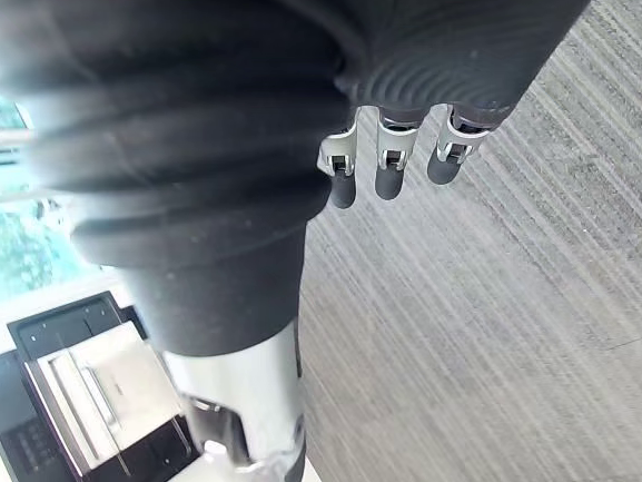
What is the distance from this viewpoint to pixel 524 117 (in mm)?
575

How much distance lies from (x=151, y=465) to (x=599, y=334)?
1.067 m

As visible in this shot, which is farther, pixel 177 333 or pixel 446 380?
pixel 446 380

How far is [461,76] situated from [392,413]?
1.067 metres

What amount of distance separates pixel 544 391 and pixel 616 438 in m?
0.138

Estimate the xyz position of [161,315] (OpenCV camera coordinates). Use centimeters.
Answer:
(-2.7, 1.3, 5.6)

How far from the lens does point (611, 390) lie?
61.4cm

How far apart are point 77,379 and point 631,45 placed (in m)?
1.308

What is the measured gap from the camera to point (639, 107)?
1.602ft

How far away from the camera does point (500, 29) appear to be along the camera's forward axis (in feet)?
0.235

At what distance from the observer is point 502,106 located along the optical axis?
0.347ft

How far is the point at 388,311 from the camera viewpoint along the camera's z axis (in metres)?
0.872

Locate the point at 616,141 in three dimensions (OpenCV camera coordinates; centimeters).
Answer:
(43.9, -14.6, 51.4)

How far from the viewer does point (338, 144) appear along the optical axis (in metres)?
0.171

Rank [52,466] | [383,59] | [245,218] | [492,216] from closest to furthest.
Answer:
[245,218] < [383,59] < [492,216] < [52,466]

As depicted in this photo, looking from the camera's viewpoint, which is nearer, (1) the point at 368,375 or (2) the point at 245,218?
(2) the point at 245,218

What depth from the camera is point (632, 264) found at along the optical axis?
0.544 metres

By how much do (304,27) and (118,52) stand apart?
0.027 metres

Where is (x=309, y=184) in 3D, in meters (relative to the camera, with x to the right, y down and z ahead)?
(-0.002, -0.010, 0.062)

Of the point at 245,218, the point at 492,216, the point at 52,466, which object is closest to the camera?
the point at 245,218

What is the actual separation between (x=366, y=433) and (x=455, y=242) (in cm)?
74.3

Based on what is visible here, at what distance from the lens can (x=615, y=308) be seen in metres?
0.575
